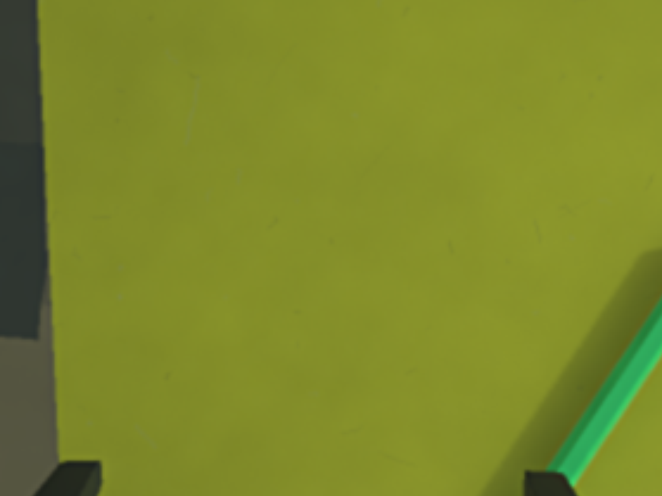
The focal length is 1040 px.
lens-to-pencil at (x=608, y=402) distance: 25.9cm
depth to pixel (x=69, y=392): 28.3cm
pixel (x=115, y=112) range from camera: 28.7cm
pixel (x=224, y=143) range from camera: 28.3cm
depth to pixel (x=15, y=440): 28.4cm
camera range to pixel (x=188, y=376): 28.0cm
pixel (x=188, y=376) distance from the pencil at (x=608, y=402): 11.1cm
